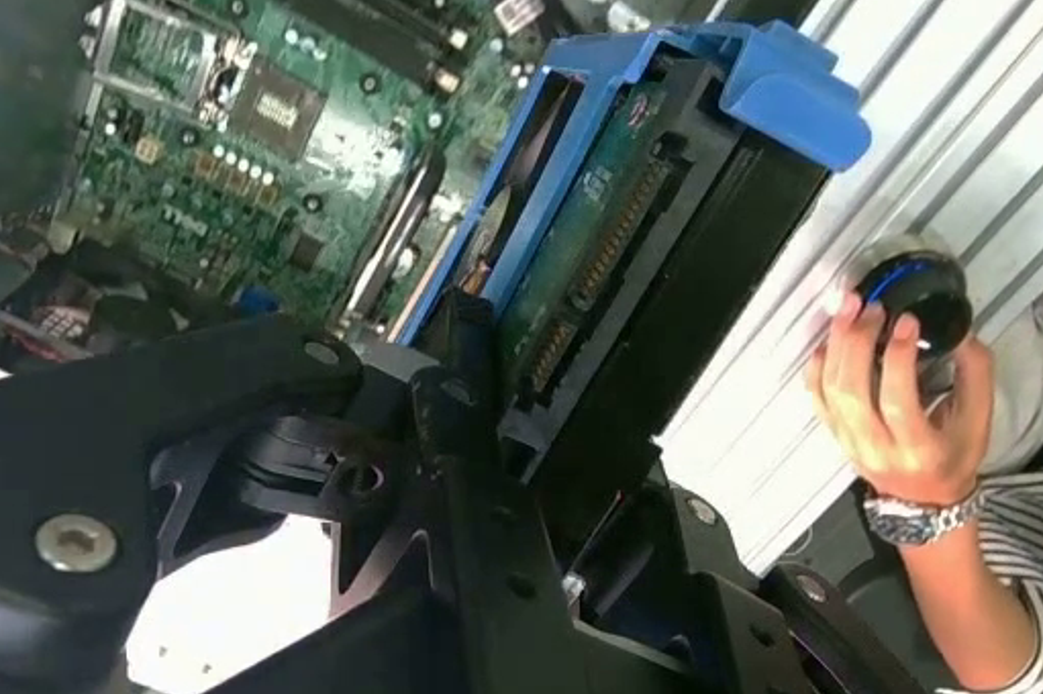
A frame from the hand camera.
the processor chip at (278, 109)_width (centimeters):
4.2
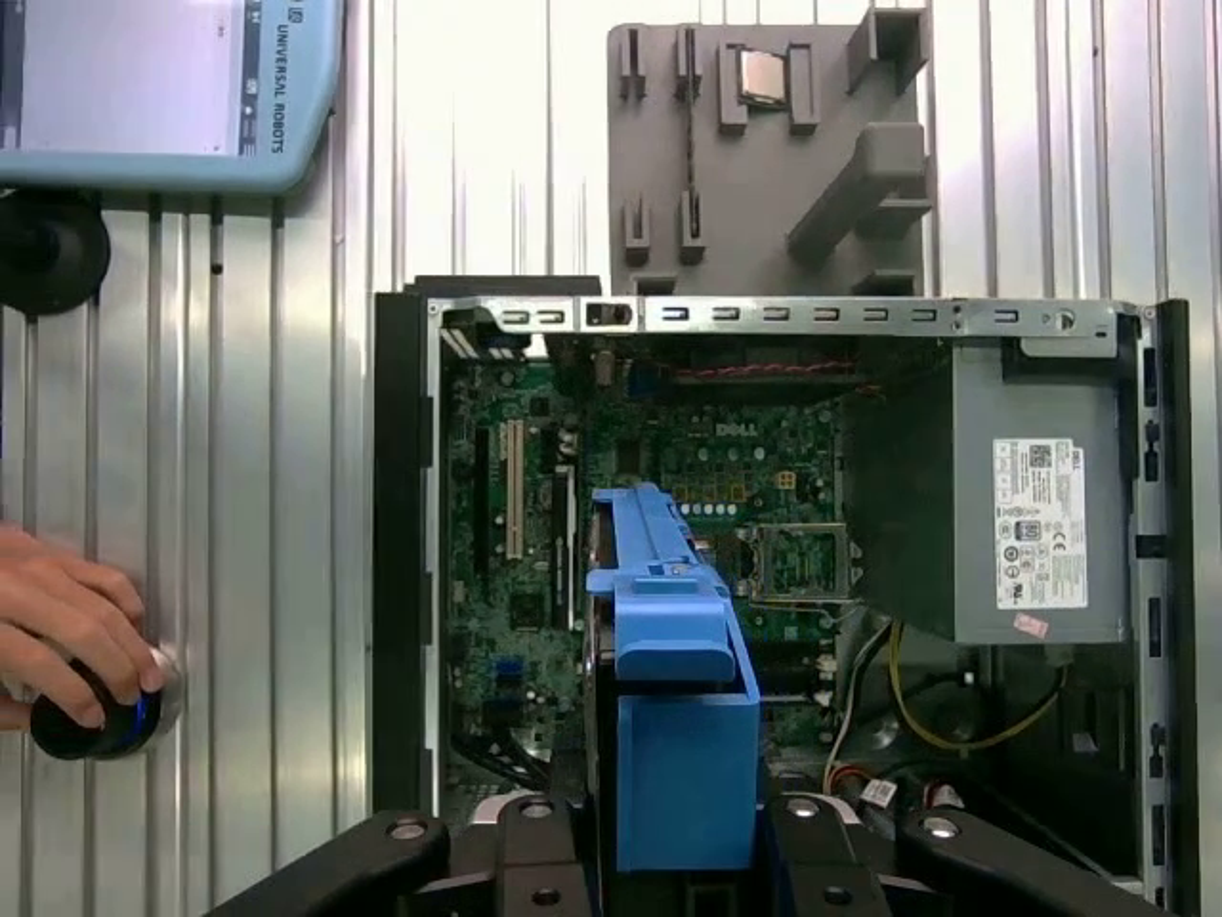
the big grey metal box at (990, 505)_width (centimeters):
14.5
